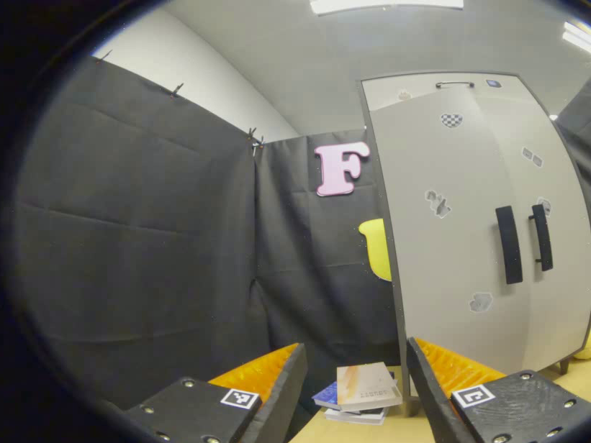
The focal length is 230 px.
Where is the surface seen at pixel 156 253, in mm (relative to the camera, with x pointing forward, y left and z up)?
(713, 510, -121)

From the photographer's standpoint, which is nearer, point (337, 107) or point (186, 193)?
point (186, 193)

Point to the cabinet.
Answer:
[486, 224]

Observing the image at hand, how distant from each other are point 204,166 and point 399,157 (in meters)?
0.897

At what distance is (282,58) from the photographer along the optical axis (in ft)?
5.702

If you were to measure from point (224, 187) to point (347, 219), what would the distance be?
637 mm

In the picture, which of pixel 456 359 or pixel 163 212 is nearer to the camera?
pixel 456 359

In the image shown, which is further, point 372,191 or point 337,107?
point 337,107

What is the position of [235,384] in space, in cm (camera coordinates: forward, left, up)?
(8.6, 3.8, -9.2)

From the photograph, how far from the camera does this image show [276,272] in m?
1.089

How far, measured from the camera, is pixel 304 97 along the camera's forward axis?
2.445 meters

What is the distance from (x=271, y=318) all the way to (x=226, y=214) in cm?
60.6

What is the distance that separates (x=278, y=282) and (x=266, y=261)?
0.132 meters

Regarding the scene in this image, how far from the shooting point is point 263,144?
142.6 cm

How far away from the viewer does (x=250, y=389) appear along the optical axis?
0.272 feet

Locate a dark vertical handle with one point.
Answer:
(509, 244)

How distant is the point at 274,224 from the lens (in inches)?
46.30

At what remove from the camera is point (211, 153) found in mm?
1097

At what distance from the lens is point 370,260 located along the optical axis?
3.096 ft
